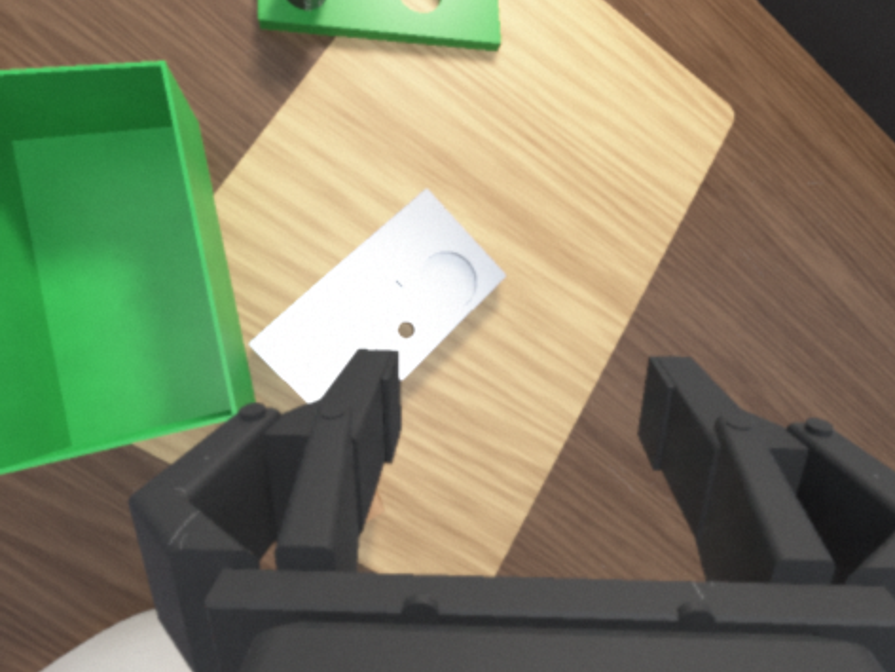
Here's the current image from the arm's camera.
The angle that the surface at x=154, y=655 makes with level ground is 85°.
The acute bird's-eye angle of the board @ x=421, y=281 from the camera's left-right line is 44°.
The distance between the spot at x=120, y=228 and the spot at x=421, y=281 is 7.1 inches.
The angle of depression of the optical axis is 78°.
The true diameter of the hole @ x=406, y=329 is 0.5 inches.
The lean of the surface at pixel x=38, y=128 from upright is 1°.
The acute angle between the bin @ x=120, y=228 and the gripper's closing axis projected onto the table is 75°.
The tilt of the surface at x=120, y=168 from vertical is 90°.
